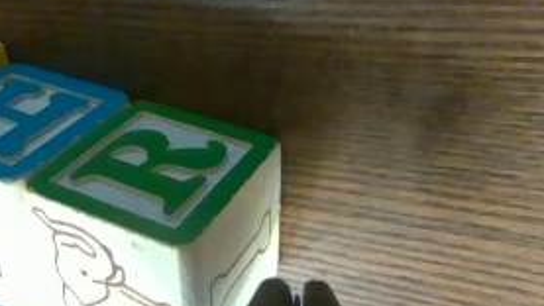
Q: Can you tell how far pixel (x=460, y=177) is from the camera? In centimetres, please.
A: 9.7 centimetres
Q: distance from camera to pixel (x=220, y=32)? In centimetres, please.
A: 10.3 centimetres
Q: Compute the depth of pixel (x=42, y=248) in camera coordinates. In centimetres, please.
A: 9.9 centimetres
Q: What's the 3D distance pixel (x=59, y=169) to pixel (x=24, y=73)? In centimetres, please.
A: 3.4 centimetres
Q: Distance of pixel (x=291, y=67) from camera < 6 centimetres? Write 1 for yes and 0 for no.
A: 0
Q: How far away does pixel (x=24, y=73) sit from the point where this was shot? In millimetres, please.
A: 123 millimetres
